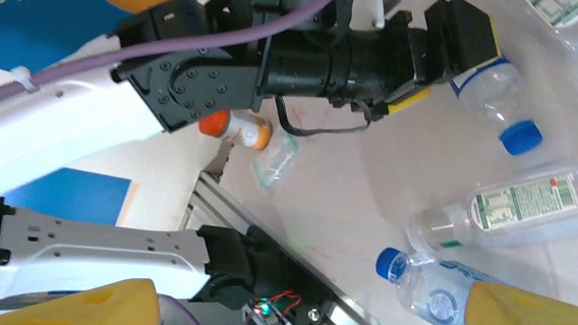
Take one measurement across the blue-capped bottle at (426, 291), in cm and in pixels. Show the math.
True size ≈ 5.3 cm
Edges: (416, 314), (441, 260)
Size in pixels = √((441 - 416)² + (314 - 260)²) = 60 px
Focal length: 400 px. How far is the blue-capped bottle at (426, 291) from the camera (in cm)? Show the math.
Distance = focal length · true size / size in pixels = 400 · 5.3 / 60 = 35.3 cm
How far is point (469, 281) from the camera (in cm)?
32.8
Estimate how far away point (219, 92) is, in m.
0.268
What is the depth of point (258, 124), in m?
0.637
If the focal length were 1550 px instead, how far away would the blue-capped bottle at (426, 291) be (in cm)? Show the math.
Distance = focal length · true size / size in pixels = 1550 · 5.3 / 60 = 136.9 cm
